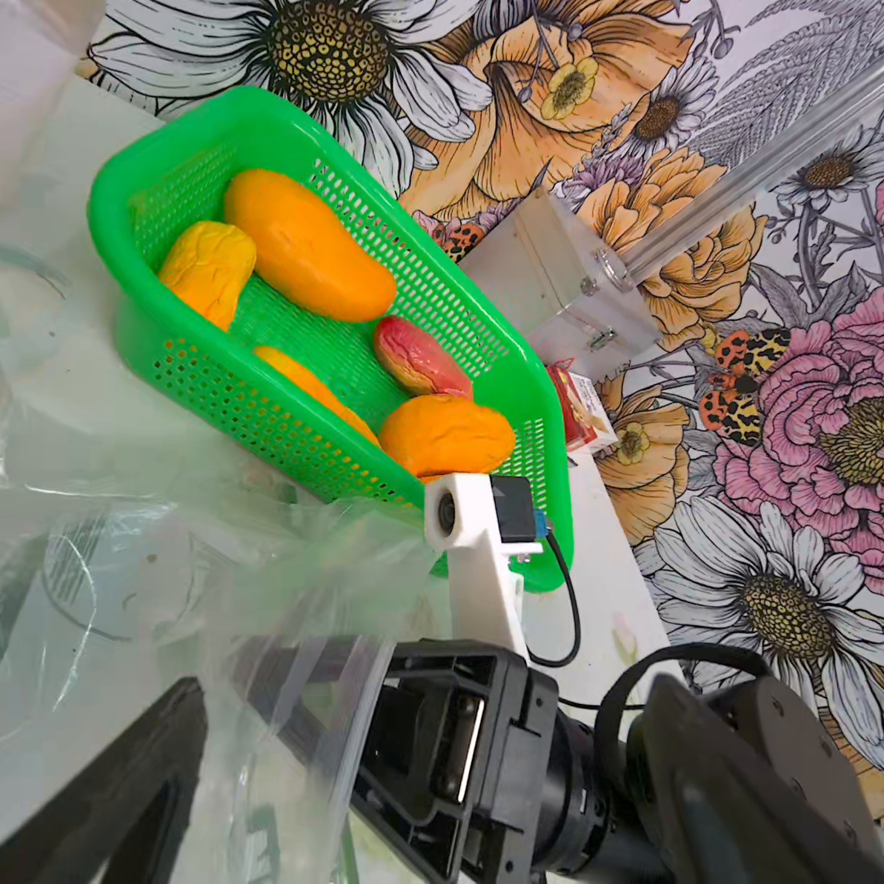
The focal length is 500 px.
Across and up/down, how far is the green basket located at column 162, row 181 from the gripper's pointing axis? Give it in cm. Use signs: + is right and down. (-15.2, -7.5)
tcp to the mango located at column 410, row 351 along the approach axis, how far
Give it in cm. 37.7
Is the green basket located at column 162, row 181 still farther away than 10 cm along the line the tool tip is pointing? yes
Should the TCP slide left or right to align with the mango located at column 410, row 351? left
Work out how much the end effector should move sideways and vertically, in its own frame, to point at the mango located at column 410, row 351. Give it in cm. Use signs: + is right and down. (-2.0, 6.3)
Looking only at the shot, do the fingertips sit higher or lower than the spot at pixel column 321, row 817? higher
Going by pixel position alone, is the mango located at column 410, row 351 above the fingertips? yes
